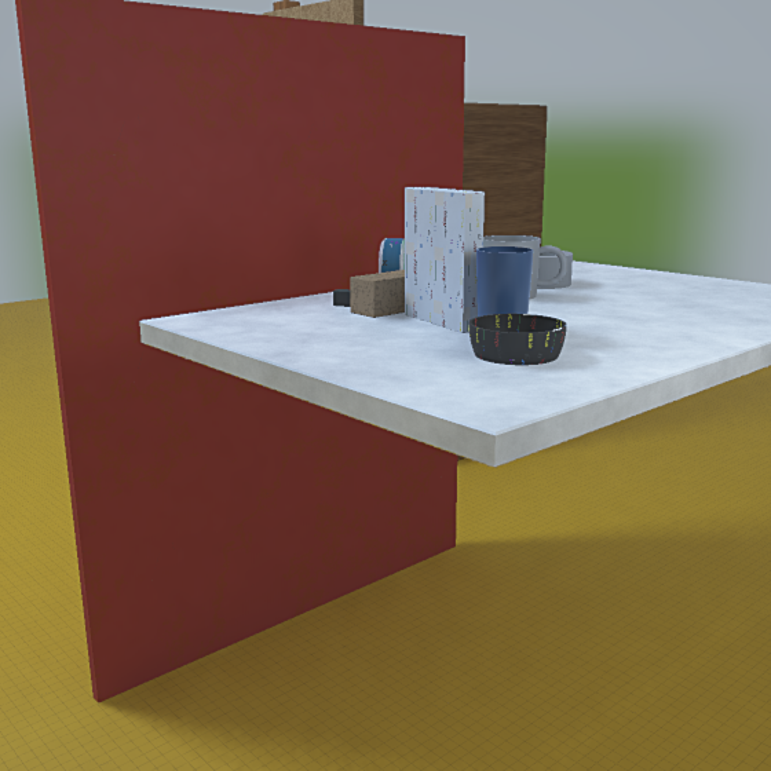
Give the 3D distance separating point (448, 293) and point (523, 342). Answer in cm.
approximately 20 centimeters
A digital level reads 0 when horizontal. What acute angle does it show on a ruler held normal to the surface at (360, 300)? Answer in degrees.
approximately 0 deg
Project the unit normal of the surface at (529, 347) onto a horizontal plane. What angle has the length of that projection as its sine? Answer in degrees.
approximately 80 deg
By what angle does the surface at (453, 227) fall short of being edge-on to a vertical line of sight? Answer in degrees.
approximately 0 deg
